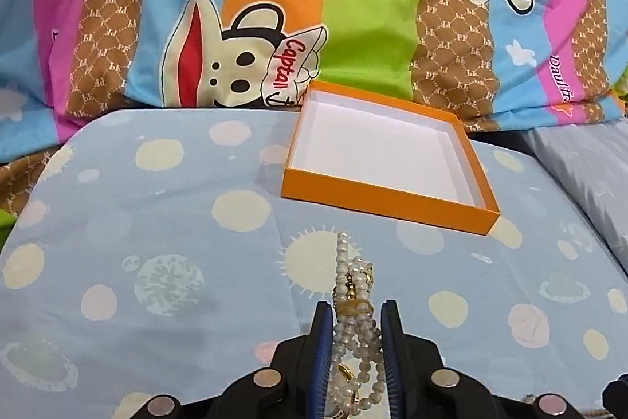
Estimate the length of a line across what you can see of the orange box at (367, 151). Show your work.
Actual span: about 21.8 cm
Edge pixels: (292, 137), (485, 174)
Span in the image = sqrt((485 - 292)^2 + (174 - 137)^2) = 197 px
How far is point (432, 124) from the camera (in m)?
0.468
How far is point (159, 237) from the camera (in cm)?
24.5
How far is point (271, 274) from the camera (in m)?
0.250
